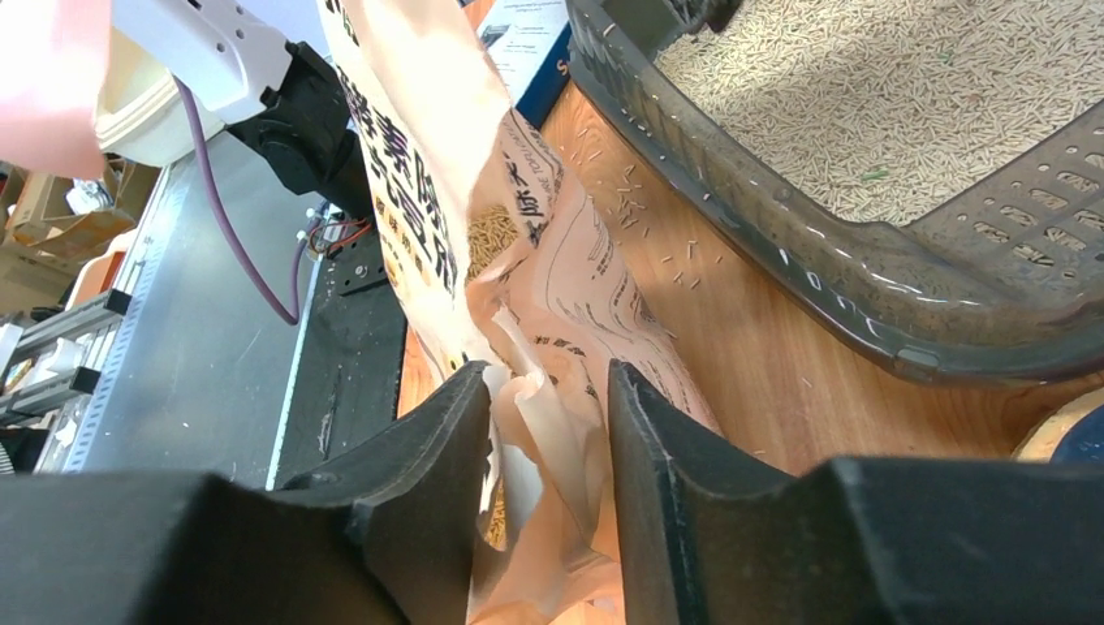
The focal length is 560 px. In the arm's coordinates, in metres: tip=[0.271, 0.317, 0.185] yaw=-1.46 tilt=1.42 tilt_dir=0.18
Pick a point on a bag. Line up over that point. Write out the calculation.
Bag: at (516, 287)
Where the gripper would land: (523, 376)
Error right in the picture ~ 0.003 m
Error up in the picture ~ 0.022 m
Picture right, in the arm's axes = (cos(yaw), sin(yaw)) = (cos(-1.46), sin(-1.46)) = (0.111, -0.994)
Picture up, in the arm's axes = (-sin(yaw), cos(yaw)) = (0.994, 0.111)
Move = error right * picture right + error up * picture up = 0.003 * (0.111, -0.994) + 0.022 * (0.994, 0.111) = (0.022, -0.001) m
New position = tip + move = (0.271, 0.317) + (0.022, -0.001) = (0.293, 0.316) m
Distance to move = sqrt(0.022**2 + (-0.001)**2) = 0.022 m
Lined up before the move (within 0.02 m)? 0.022 >= 0.02, so no
